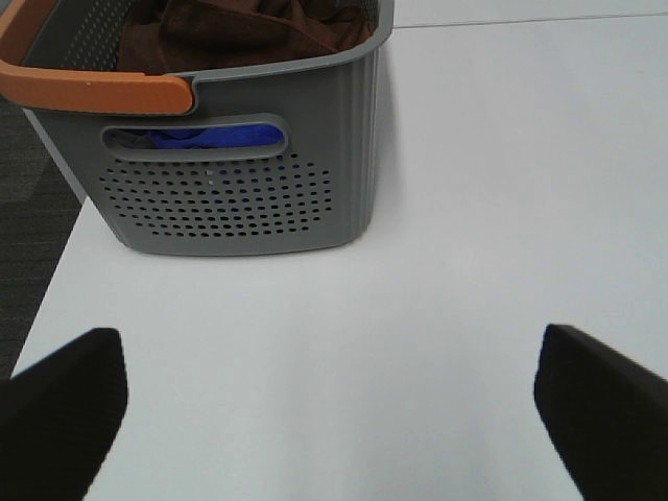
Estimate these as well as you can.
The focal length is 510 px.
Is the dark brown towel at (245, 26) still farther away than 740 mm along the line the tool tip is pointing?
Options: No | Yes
No
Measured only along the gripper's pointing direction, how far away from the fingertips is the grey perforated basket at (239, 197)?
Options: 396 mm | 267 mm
267 mm
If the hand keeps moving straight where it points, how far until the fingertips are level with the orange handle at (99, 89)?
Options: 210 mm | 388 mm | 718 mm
210 mm
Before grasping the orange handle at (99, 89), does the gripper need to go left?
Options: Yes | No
Yes
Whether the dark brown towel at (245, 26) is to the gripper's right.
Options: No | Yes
No
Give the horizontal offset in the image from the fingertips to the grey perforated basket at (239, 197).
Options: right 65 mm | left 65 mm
left 65 mm
